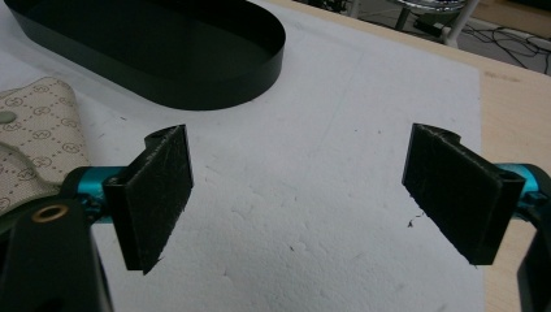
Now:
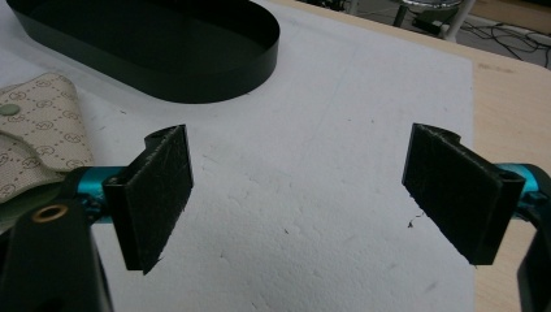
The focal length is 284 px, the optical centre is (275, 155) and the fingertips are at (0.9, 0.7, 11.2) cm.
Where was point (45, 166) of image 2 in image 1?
[41, 179]
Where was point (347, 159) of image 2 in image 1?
[354, 171]
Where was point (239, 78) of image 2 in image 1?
[243, 84]
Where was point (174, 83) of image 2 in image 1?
[177, 90]
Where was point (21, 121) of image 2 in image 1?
[17, 130]
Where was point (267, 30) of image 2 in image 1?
[272, 34]
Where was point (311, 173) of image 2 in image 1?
[317, 186]
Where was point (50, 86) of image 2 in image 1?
[47, 91]
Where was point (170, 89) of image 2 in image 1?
[173, 94]
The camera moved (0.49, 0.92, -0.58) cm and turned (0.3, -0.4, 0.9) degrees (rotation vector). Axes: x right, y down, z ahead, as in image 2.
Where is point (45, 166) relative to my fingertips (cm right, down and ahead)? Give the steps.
In image 1: (41, 179)
Lens distortion: small
Without the rotation = (41, 179) rotated by (-0.3, 0.4, -0.9) degrees = (45, 184)
Parallax in y = 184 - 166 = 18 px
Pixels from centre = 184 - 155 = 29 px
Depth = (focal length × move down - pixels from centre × move ahead) / parallax = (284 × 0.92 - 29 × (-0.58)) / 18 = (261.28 - (-16.82)) / 18 = 278.1 / 18 = 15.5 cm
Right of the camera = (x - centre x) × depth / focal length = (45 - 275) × 15.5 / 284 = -12.6 cm
Down from the camera = (y - centre y) × depth / focal length = (166 - 155) × 15.5 / 284 = 0.6 cm
From the fingertips = (right, down, depth) - fingertips = (-12.6, 0.6, 15.5) - (0.9, 0.7, 11.2) = (-13.5, -0.1, 4.3) cm
Between the fingers? no
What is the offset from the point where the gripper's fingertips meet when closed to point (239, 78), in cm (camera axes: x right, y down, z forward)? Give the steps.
In image 1: (243, 84)
Lens distortion: small
Without the rotation = (243, 84) rotated by (-0.3, 0.4, -0.9) degrees = (244, 86)
Parallax in y = 86 - 78 = 8 px, too small to triangulate
Estimated depth ≈ 23.7 cm
Right of the camera = (x - centre x) × depth / focal length = (239 - 275) × 23.7 / 284 = -3.0 cm
Down from the camera = (y - centre y) × depth / focal length = (78 - 155) × 23.7 / 284 = -6.4 cm
From the fingertips = (right, down, depth) - fingertips = (-3.0, -6.4, 23.7) - (0.9, 0.7, 11.2) = (-3.9, -7.1, 12.5) cm
Between the fingers? no
